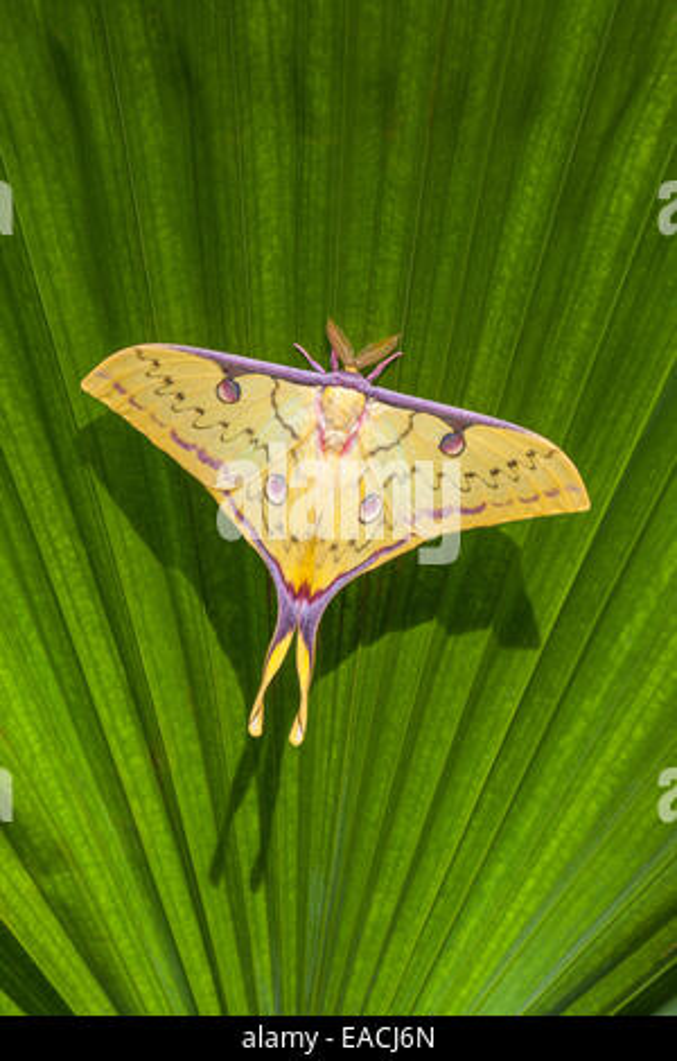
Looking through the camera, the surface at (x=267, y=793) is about 8.4 inches away.
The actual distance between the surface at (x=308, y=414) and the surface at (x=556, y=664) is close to 2.7 inches.
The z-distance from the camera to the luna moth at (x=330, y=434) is 9.2 inches.
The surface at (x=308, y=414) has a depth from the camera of 9.2 inches.
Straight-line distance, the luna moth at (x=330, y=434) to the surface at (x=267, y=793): 2.8 inches.
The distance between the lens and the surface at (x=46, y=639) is 8.3 inches.
